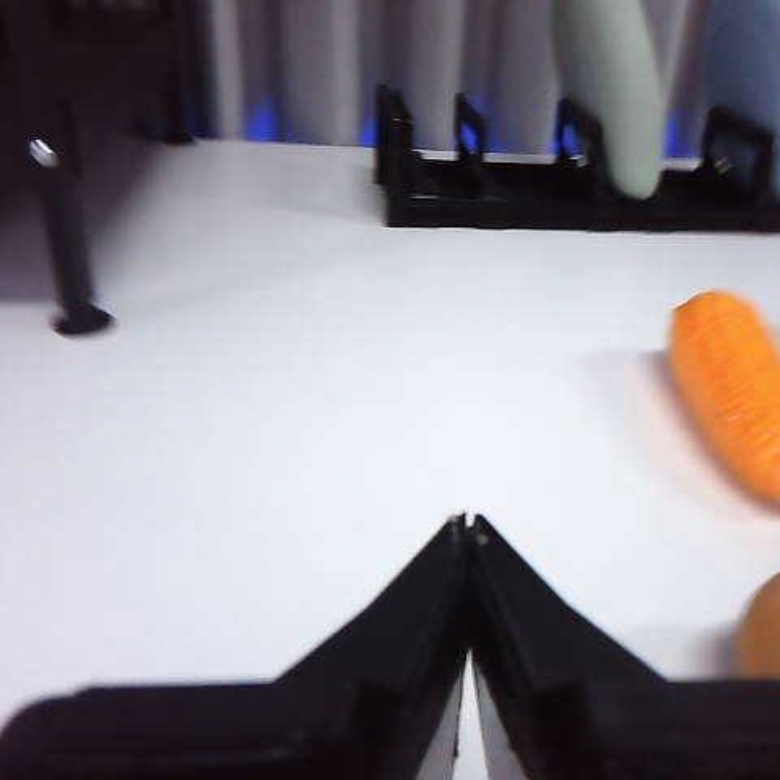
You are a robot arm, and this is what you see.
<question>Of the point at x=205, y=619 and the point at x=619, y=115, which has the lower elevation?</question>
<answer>The point at x=205, y=619</answer>
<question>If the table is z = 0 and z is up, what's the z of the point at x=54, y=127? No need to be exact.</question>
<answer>~10 cm</answer>
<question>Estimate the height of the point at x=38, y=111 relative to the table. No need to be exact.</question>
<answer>~11 cm</answer>
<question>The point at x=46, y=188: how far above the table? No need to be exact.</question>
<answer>~8 cm</answer>
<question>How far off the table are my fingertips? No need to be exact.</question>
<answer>~11 cm</answer>
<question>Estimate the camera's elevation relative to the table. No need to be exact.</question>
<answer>~20 cm</answer>
